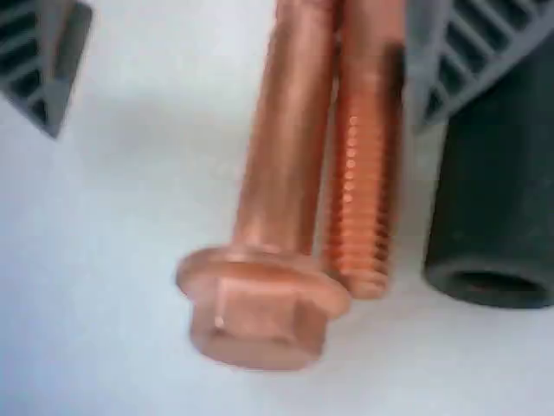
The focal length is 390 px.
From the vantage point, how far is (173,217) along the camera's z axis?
0.427 ft

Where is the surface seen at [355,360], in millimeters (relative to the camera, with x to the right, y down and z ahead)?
(31, 59, 153)

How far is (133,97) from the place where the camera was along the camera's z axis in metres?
0.119

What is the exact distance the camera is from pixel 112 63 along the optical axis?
4.68 inches

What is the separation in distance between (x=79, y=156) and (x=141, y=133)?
0.022 m

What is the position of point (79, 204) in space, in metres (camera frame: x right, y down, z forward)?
(-0.065, -0.001, 0.129)

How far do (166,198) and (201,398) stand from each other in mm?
90

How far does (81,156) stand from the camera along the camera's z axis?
0.405 ft

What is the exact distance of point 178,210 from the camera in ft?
0.424

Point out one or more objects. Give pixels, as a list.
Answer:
- black sleeve [493,217]

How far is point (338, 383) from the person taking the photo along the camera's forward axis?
0.158 metres

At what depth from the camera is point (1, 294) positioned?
14.6 cm

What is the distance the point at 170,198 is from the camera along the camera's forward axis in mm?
128
